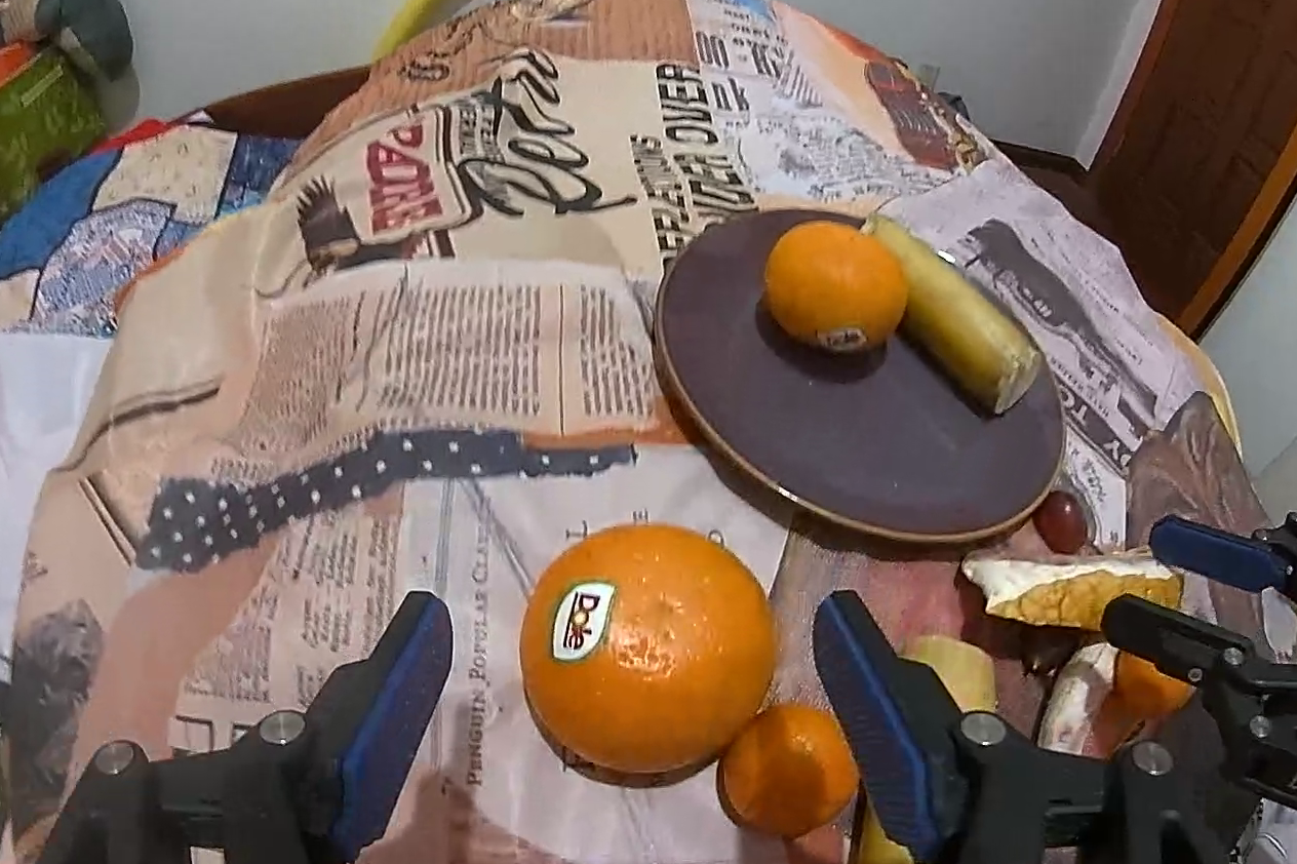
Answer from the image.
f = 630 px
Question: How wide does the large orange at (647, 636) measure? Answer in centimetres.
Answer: approx. 6.1 centimetres

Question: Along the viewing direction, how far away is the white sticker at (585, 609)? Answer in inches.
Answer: approx. 5.5 inches

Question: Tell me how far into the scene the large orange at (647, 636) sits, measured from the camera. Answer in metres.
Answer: approx. 0.136 metres

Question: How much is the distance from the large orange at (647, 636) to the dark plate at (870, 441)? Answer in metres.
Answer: approx. 0.144 metres

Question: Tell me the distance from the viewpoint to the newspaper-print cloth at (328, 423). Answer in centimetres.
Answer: approx. 21.9 centimetres

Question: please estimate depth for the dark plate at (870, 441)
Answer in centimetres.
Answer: approx. 24.0 centimetres

